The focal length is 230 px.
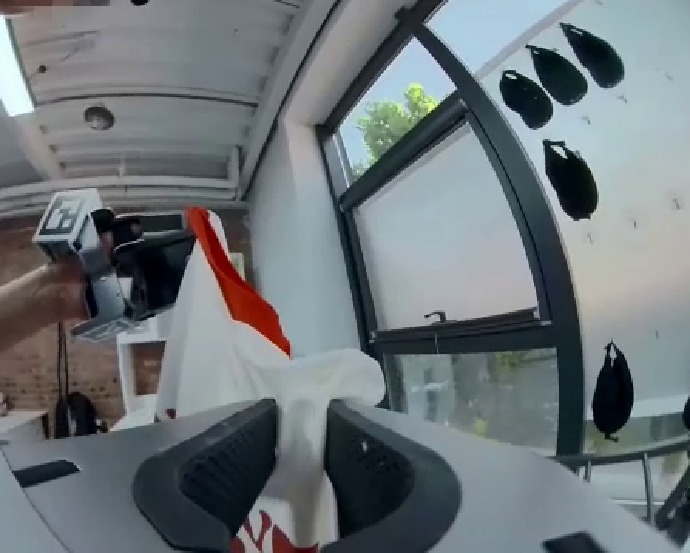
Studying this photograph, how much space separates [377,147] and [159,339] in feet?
6.202

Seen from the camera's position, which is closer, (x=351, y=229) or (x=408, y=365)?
(x=408, y=365)

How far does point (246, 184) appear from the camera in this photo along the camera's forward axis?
6.884 ft

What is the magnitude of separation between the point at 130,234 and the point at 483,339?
96.4 cm

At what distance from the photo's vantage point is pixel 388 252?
1.192 metres

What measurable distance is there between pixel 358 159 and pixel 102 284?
1450mm

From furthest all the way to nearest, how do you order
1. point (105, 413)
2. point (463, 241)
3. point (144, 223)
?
point (105, 413) > point (463, 241) > point (144, 223)

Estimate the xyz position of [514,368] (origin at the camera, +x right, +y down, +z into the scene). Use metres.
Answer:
(0.613, 0.312, 0.724)

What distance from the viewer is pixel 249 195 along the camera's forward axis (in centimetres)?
218.5

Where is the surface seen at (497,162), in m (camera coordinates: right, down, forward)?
(0.509, -0.368, 0.680)

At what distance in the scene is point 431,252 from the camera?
3.251ft

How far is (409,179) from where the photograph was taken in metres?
1.053

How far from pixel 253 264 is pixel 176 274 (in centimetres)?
202.0

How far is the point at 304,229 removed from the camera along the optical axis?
1252 mm

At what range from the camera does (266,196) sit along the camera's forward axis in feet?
5.717

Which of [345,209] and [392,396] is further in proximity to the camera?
[345,209]

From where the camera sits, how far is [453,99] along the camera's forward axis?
30.17 inches

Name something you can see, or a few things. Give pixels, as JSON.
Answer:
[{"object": "shirt", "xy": [210, 328]}]
